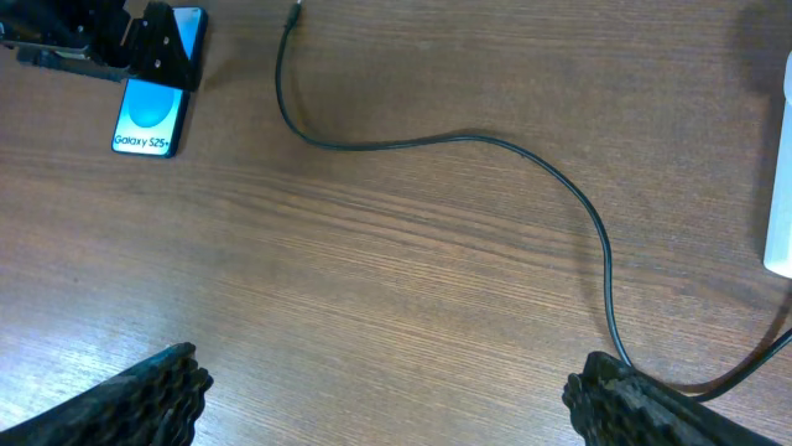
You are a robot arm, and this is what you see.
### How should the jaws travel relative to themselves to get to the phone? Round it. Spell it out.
Twenty-four centimetres left, zero centimetres up and thirty-three centimetres forward.

